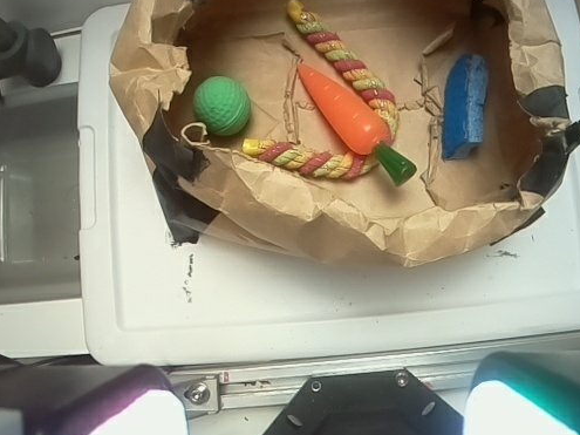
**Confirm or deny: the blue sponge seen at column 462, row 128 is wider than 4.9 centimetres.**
no

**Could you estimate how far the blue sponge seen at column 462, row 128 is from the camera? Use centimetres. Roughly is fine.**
Approximately 27 centimetres.

